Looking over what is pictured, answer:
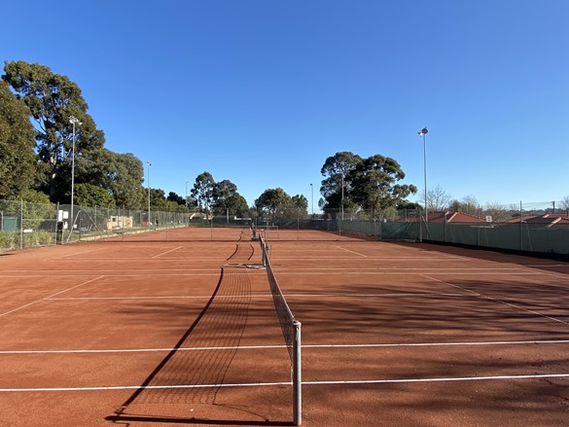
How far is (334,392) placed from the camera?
5067 millimetres

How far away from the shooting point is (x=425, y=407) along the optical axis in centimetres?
467

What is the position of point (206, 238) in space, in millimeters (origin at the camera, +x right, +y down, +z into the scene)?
(-7988, 2597, 42458)

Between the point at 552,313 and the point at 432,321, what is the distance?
3157 millimetres

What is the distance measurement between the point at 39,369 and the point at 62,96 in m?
58.4

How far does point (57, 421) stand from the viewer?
14.3ft

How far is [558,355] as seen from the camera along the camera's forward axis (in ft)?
21.3

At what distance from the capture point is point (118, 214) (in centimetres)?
4641

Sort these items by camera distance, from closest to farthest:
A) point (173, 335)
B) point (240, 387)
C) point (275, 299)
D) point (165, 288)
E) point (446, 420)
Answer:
point (446, 420) → point (240, 387) → point (173, 335) → point (275, 299) → point (165, 288)

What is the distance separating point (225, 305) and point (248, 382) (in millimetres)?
4945

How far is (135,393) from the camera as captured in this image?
5.07 meters

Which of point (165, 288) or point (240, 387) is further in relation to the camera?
point (165, 288)

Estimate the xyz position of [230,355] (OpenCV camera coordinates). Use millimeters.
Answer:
(-848, 2208, 6467)

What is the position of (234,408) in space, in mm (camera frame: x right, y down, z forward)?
(-552, 2163, 4635)

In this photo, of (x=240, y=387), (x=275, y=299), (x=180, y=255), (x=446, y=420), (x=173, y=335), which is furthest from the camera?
(x=180, y=255)

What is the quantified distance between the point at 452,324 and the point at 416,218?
3673 cm

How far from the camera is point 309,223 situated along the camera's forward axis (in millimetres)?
79434

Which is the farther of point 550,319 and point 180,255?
point 180,255

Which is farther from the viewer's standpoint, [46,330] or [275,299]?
[275,299]

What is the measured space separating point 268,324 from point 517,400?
4617mm

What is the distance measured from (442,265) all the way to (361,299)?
401 inches

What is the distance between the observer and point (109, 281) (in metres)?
14.2

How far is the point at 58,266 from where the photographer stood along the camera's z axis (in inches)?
733
